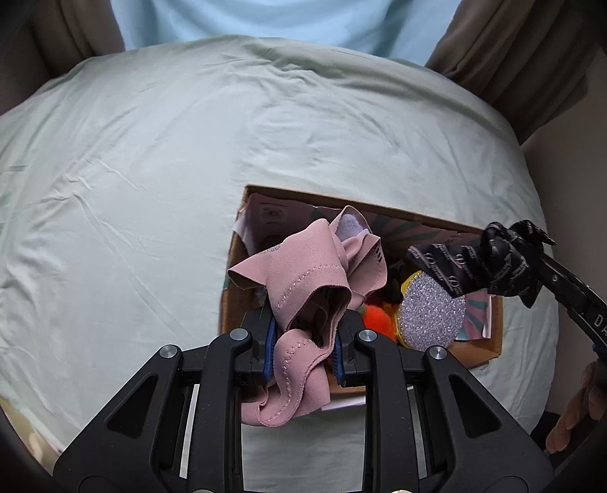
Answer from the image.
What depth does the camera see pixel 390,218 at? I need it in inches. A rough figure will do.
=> That's 9 in.
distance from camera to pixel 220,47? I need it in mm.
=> The depth is 430 mm.
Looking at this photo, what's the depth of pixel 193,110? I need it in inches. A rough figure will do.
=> About 14 in.
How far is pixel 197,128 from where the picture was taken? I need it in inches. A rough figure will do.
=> The depth is 13 in.
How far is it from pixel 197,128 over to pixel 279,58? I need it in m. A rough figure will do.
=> I get 0.26 m.
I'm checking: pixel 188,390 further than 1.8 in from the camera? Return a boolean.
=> True
